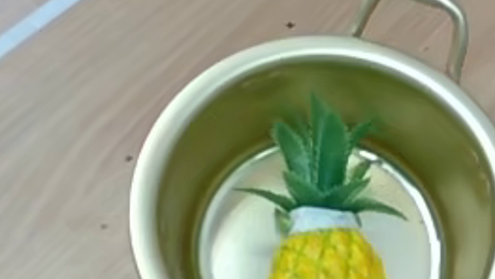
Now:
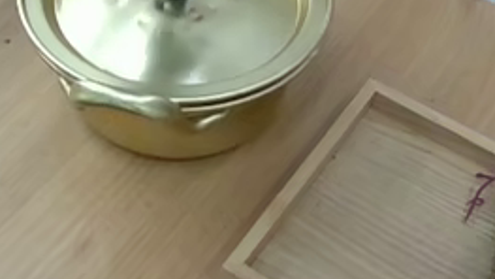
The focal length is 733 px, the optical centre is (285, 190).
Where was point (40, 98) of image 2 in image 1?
hidden
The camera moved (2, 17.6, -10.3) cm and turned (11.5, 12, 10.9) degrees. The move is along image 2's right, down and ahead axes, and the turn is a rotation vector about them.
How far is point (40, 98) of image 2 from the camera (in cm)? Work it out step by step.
Match in image 1: hidden, so can't triangulate
Estimated depth ≈ 43.7 cm
